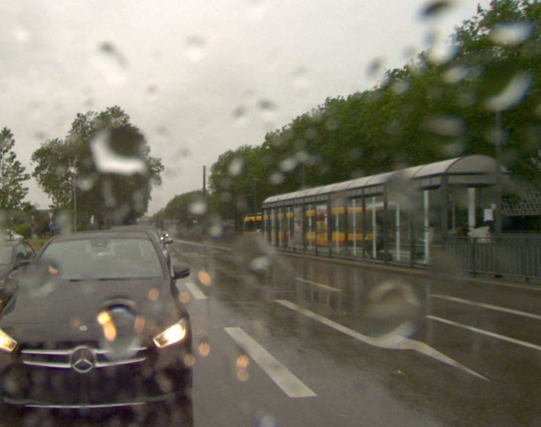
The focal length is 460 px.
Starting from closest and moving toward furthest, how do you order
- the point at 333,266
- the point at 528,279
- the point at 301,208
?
the point at 528,279
the point at 333,266
the point at 301,208

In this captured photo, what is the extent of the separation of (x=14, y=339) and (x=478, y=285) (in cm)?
1098

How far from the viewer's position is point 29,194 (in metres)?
27.7

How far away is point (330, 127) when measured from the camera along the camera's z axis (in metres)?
57.2

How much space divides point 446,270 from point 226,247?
2322 cm

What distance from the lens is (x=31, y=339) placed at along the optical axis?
10.2 feet

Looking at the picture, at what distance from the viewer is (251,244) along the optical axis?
1267 inches

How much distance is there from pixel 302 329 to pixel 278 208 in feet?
65.0

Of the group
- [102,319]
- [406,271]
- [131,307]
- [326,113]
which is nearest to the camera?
[102,319]

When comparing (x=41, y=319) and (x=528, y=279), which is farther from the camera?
(x=528, y=279)

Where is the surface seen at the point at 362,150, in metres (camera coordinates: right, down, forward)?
(9.67, -7.47, 60.36)

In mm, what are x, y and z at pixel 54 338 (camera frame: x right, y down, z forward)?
(-1621, 956, 3120)

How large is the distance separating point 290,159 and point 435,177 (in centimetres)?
5407

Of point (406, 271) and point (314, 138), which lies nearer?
point (406, 271)

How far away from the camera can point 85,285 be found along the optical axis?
5.39 metres

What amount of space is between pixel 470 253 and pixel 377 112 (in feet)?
122

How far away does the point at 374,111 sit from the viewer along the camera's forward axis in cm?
4744

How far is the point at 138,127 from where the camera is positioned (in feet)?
197

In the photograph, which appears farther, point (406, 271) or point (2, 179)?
point (2, 179)

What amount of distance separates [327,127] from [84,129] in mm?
31617

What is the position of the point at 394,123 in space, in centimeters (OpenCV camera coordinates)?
(904, -719, 4175)

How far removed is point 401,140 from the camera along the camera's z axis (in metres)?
48.0

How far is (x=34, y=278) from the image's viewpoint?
171 inches
